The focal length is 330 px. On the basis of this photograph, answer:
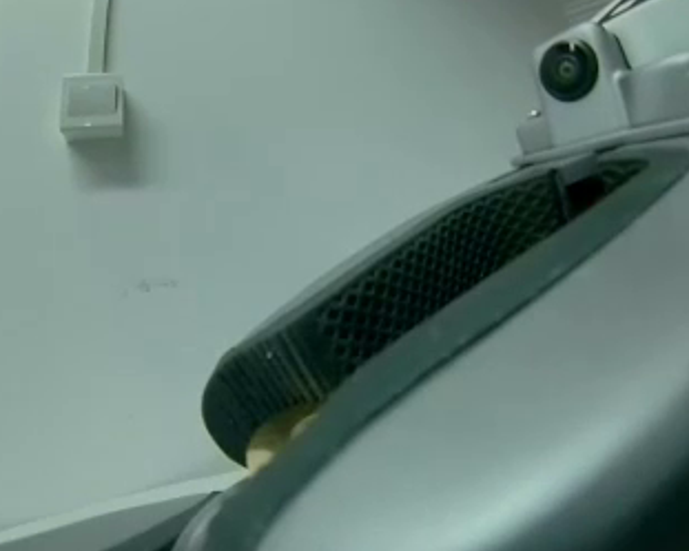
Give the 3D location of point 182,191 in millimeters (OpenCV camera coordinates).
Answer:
(-241, -131, 481)

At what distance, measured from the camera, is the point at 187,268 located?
481 millimetres

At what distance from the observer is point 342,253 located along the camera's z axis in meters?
0.63

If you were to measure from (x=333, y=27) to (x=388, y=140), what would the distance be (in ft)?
0.87

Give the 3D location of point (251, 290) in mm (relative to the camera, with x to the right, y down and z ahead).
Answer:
(-151, 23, 534)

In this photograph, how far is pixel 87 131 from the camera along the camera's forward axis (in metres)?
0.39

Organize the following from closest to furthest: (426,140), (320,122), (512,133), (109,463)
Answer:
(109,463), (320,122), (426,140), (512,133)

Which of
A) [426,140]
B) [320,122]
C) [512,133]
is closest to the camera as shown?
[320,122]

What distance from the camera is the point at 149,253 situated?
0.45 meters

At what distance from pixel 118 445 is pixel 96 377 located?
110 millimetres

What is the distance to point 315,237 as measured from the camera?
60.4 cm

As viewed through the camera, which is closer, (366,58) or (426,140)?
(366,58)

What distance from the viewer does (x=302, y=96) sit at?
595mm

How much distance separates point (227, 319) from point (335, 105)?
451 mm

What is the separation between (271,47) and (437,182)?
1.499ft

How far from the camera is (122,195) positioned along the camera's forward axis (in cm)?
43.6

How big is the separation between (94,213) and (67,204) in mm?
40

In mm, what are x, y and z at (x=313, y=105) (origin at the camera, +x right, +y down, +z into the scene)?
(-58, -320, 607)

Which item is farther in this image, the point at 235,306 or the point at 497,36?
the point at 497,36

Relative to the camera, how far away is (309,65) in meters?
0.60

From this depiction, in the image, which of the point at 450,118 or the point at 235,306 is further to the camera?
the point at 450,118

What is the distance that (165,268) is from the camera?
1.524 feet

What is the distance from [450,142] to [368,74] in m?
0.27
